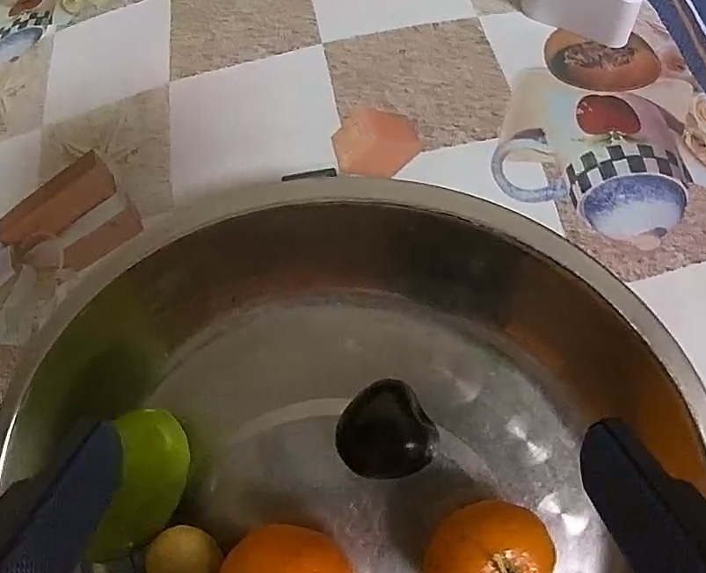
estimated 3D distance, pixel 141,355 to pixel 250,32	5.5 in
pixel 631,61 z-depth	7.4 in
farther-by pixel 302,324 vs pixel 647,323	1.6 in
